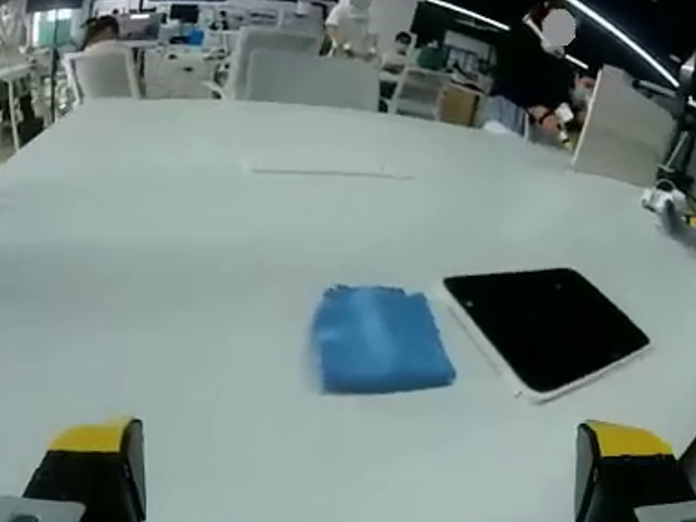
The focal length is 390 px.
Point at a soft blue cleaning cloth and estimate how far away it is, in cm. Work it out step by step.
Position in the image: (375, 333)
Endpoints: (313, 340), (439, 340)
Size in the image = 439 - 313 = 126 px
Actual size: about 9.9 cm
Distance = focal length * actual size / size in the image = 390 * 9.9 / 126 = 30.6 cm
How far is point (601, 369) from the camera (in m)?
0.309
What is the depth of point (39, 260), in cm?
30.9
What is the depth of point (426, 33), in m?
4.074
